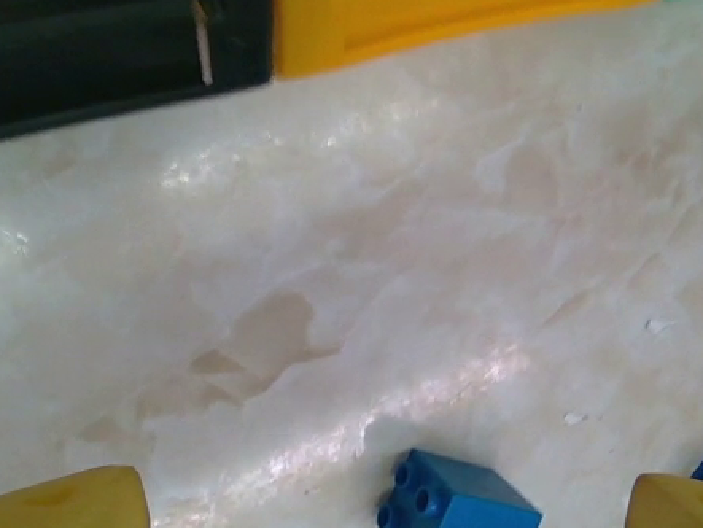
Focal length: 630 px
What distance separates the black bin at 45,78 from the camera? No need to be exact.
129 mm.

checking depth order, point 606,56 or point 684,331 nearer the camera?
Point 606,56.

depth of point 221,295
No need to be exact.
189 mm.

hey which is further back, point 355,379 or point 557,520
Point 557,520.

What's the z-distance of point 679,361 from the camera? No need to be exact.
256 mm.

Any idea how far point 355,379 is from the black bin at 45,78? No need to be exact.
127 mm.

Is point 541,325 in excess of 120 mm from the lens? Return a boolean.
True

